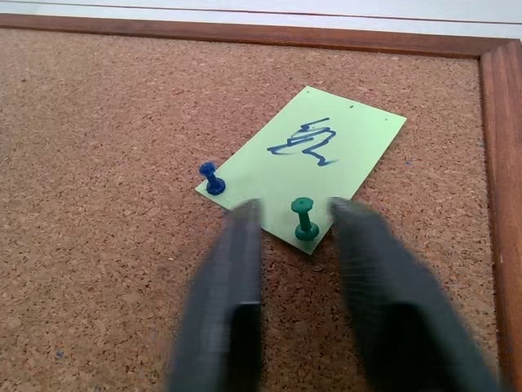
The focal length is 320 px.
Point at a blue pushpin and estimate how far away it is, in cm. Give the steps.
Location: (216, 185)
Edge pixels: (204, 163), (219, 194)
Apparent size = √((219 - 204)² + (194 - 163)²) = 34 px
Real size ≈ 1.3 cm
Distance = focal length · real size / apparent size = 320 · 1.3 / 34 = 12.2 cm
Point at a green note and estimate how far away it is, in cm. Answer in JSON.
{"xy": [316, 151], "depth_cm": 13.0}
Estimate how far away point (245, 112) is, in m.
0.151
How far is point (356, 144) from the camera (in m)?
0.130
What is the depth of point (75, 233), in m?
0.119
